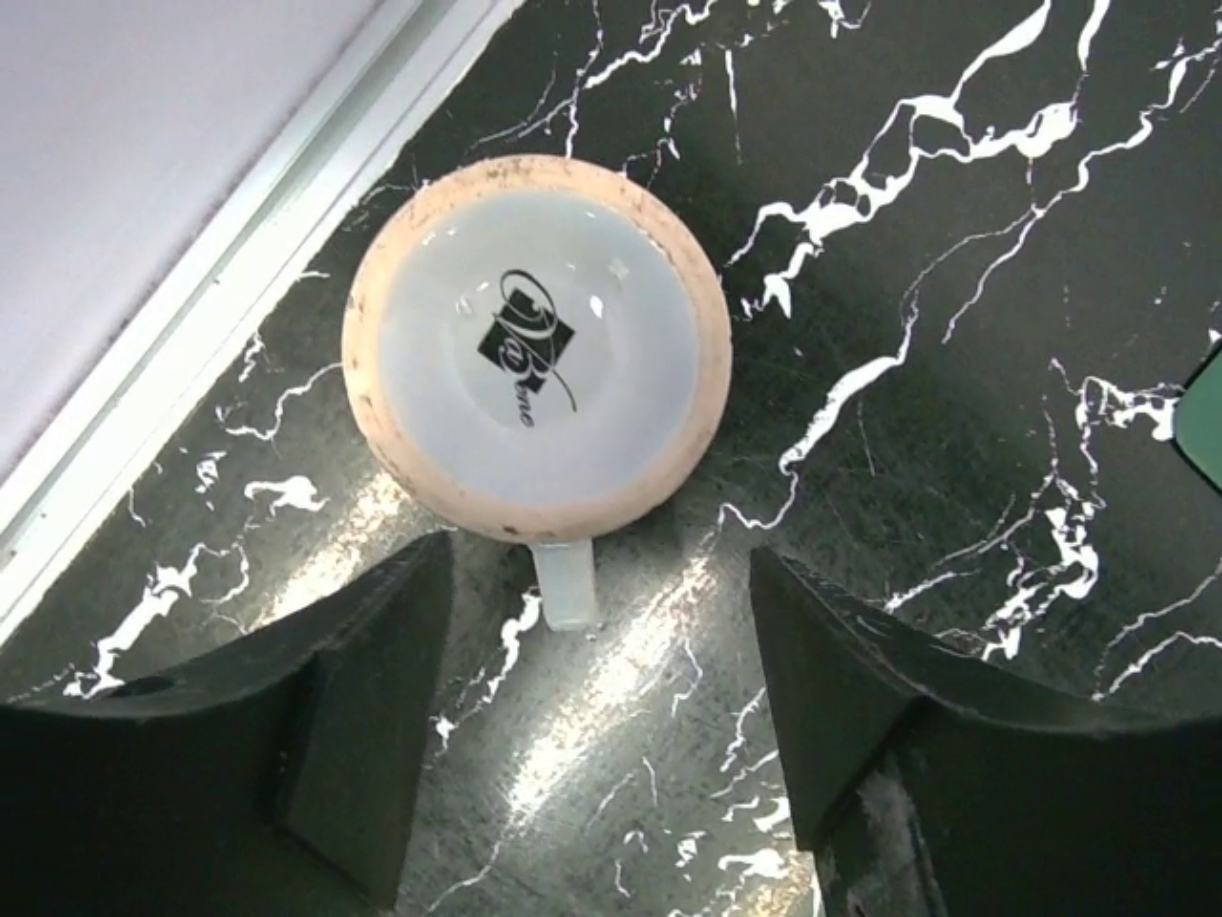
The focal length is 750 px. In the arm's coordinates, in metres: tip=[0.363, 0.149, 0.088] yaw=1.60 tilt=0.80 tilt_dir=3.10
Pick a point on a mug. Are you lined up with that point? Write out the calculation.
Mug: pixel (537, 319)
Where the gripper would land if lowered vertically: (601, 551)
Offset right in the picture ≈ -0.013 m
Offset up in the picture ≈ 0.046 m
Picture right, in the arm's axes = (cos(yaw), sin(yaw)) = (cos(1.60), sin(1.60)) = (-0.029, 1.000)
Picture up, in the arm's axes = (-sin(yaw), cos(yaw)) = (-1.000, -0.029)
Move = offset right · picture right + offset up · picture up = -0.013 · (-0.029, 1.000) + 0.046 · (-1.000, -0.029) = (-0.046, -0.014) m
New position = tip + move = (0.363, 0.149) + (-0.046, -0.014) = (0.317, 0.135) m
Length of the move = √((-0.046)² + (-0.014)²) = 0.048 m
Lined up (within 0.02 m)? 0.048 ≥ 0.02, so no
